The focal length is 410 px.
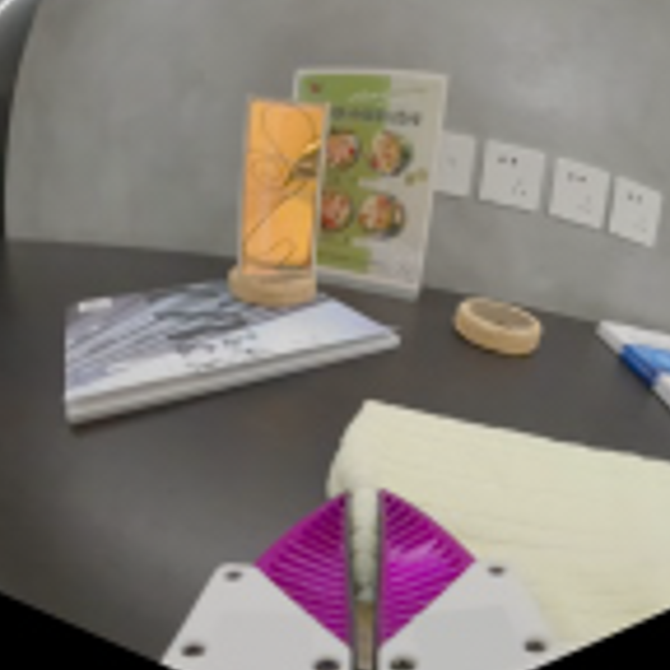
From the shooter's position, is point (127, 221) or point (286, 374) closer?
point (286, 374)

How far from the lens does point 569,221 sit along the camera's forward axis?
1.635 feet

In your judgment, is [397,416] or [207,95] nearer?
[397,416]

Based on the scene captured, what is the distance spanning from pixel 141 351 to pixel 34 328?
17.4 centimetres

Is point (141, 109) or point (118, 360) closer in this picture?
point (118, 360)

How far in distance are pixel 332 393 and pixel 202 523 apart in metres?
0.154

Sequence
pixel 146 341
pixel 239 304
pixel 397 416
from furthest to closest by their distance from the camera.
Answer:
1. pixel 239 304
2. pixel 146 341
3. pixel 397 416

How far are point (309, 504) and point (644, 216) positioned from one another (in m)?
0.600

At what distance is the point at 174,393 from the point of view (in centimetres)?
28.0

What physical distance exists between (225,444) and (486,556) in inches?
6.54

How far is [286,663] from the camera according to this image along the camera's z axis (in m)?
0.060

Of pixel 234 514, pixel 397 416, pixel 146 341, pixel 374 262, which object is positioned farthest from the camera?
pixel 374 262

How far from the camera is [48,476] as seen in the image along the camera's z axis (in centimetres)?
18.6

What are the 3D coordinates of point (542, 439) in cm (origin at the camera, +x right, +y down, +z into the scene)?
(14.1, 7.2, 24.7)

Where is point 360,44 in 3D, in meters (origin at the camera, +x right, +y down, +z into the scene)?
(0.032, -0.431, 0.489)

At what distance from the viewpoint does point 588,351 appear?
0.435 metres

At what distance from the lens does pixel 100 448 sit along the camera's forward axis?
8.66 inches

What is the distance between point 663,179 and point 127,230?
93.7 centimetres

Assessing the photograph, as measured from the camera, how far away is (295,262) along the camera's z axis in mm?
440

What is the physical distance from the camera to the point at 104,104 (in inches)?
24.45

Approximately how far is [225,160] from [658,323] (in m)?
0.753

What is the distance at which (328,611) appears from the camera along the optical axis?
0.274 feet

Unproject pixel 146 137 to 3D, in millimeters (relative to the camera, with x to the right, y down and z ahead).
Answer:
(-349, -361, 624)
